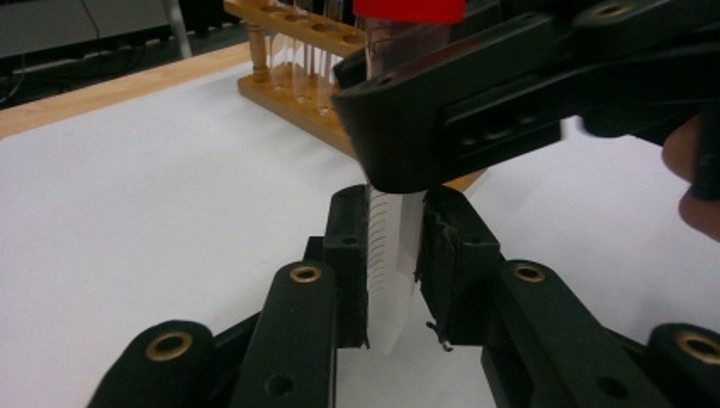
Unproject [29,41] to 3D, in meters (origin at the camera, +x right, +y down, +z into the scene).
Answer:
(-1.140, -0.563, 1.268)

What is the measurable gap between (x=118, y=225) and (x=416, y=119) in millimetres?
237

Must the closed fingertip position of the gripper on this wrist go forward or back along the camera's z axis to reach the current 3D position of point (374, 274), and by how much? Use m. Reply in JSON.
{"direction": "back", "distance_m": 0.020}

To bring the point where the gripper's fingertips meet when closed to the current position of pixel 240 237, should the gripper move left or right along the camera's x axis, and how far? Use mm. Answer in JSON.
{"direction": "left", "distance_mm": 86}

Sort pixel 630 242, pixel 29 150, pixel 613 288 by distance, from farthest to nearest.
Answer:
pixel 29 150 > pixel 630 242 > pixel 613 288

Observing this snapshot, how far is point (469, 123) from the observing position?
6.4 cm

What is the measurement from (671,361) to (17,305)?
26.3 cm

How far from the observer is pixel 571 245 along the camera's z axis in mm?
244

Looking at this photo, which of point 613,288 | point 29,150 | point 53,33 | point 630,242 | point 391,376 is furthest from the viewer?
point 53,33

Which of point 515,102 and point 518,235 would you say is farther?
point 518,235

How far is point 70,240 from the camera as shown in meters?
0.222

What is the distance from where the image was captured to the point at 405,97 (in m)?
0.063

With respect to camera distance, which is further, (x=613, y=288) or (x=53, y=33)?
(x=53, y=33)

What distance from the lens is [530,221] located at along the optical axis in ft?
0.850

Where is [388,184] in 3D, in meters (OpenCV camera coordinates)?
(0.006, -0.004, 0.073)

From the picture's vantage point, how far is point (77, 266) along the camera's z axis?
209 mm

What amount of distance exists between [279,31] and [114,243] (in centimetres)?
19.1

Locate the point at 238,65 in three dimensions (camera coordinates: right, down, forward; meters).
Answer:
(-0.137, -0.159, 0.419)

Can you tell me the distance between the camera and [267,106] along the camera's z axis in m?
0.346

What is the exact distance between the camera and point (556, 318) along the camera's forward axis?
5.8 cm

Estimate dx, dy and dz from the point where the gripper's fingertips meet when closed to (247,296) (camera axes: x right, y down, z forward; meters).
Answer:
(-0.072, 0.044, 0.089)

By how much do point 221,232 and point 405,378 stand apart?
14.1 cm

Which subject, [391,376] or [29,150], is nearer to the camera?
[391,376]

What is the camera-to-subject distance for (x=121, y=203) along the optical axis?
24.8 centimetres

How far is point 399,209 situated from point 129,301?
0.182 m

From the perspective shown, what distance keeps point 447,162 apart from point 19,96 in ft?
6.664

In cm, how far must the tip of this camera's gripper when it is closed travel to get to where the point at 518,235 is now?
16.8
